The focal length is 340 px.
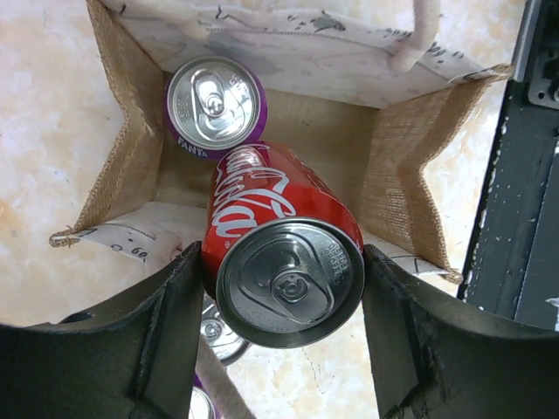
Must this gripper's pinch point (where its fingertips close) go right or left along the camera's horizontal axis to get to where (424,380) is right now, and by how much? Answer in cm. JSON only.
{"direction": "right", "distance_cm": 3.1}

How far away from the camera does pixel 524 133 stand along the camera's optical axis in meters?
0.350

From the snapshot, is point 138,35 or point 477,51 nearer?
point 138,35

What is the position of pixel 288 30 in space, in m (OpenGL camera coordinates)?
(0.002, 0.092, -0.173)

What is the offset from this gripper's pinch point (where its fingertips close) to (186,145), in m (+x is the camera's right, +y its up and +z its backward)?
(-0.060, 0.058, -0.057)

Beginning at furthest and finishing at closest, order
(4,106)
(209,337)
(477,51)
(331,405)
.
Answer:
(331,405), (477,51), (4,106), (209,337)

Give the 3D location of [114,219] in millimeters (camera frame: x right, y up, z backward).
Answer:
(-103, -6, -206)

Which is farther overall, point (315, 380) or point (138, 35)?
point (315, 380)

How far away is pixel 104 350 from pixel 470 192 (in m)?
0.373

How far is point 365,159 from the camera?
1.092 ft

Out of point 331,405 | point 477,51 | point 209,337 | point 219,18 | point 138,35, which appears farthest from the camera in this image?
point 331,405

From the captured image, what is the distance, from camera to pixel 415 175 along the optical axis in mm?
188

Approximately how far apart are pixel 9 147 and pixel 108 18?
0.677 feet

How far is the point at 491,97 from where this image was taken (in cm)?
34.2

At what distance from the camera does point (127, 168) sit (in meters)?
0.200

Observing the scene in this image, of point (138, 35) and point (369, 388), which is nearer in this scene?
point (138, 35)

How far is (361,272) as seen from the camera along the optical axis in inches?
4.79

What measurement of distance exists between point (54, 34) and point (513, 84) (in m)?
0.432

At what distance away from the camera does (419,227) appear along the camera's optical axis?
0.202m

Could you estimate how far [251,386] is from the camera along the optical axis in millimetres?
349

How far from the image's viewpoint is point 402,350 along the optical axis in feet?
0.295

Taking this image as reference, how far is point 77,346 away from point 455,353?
6.5 centimetres

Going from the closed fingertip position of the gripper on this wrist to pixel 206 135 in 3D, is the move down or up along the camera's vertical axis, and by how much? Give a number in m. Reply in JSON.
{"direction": "up", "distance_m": 0.063}

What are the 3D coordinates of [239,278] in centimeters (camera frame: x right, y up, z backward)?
(-1.5, -2.3, -11.6)

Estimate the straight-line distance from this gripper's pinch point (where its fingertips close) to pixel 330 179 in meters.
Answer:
0.194

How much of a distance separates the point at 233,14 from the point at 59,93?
0.217m

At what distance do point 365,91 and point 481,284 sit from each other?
0.827 ft
